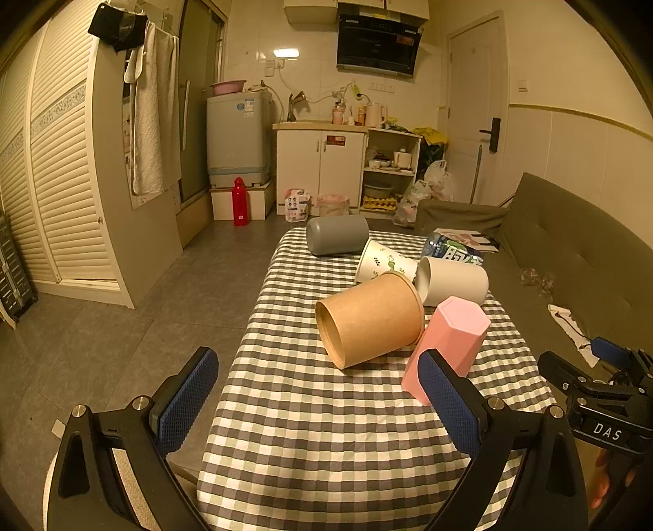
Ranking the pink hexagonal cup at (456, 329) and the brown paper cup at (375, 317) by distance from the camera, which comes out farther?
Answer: the brown paper cup
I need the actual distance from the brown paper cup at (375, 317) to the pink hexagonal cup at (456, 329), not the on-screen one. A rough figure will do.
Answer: 7 centimetres
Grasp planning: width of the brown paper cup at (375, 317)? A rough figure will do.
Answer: 7 centimetres
